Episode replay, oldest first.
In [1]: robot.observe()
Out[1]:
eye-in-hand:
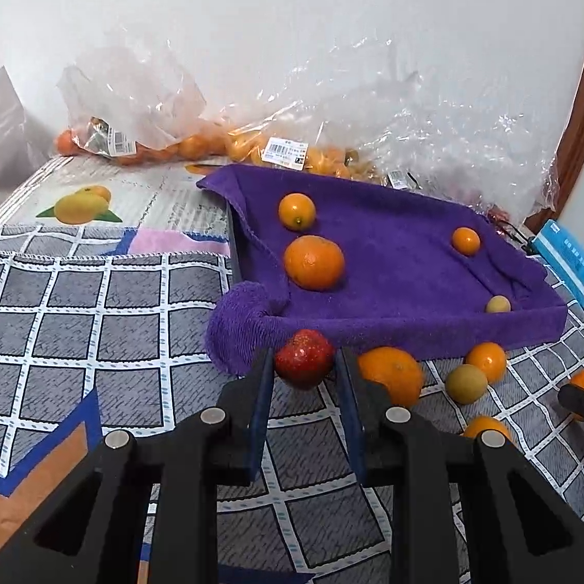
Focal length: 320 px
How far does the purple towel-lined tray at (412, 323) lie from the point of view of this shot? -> About 0.176 meters
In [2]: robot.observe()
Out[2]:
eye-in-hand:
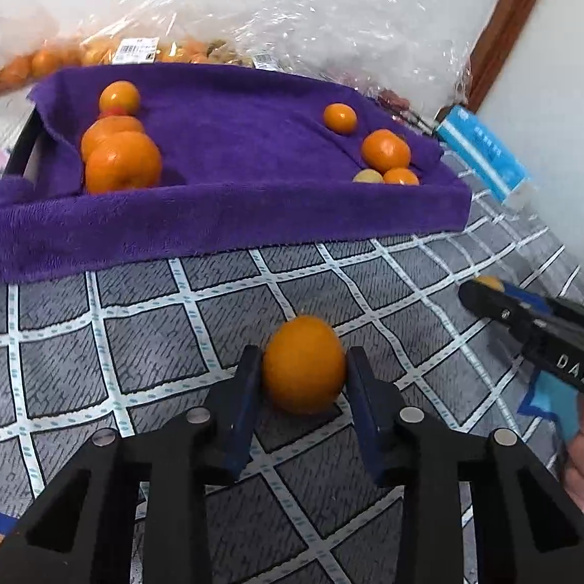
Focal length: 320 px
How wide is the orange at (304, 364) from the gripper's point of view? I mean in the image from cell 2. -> About 0.030 meters
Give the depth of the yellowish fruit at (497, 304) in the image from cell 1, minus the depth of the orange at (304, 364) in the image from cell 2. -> 0.144 meters
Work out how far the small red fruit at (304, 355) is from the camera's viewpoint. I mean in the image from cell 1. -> About 0.117 meters
